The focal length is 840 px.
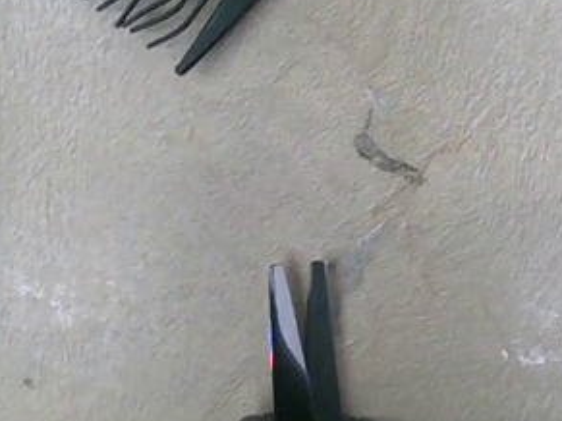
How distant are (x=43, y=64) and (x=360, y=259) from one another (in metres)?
0.060

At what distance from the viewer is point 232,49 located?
135 mm

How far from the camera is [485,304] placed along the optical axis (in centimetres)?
14.0

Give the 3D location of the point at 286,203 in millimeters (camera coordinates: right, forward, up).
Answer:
(1, 140, 1)

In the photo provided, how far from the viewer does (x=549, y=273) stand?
137 millimetres

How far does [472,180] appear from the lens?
13.5 centimetres

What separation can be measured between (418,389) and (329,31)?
62 millimetres

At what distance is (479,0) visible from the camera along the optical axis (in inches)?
5.08

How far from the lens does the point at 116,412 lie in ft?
0.501

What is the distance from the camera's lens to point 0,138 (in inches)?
5.63

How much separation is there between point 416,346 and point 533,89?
0.153 feet

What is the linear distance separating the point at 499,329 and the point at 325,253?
0.032 metres

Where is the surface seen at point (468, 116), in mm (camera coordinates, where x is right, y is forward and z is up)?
(30, 133, 15)

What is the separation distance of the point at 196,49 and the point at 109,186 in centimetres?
2.8

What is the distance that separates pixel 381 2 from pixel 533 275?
0.166 feet

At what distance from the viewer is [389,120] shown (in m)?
0.135

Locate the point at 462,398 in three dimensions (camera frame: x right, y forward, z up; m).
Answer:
(0.032, 0.144, -0.033)

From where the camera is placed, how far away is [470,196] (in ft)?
0.447
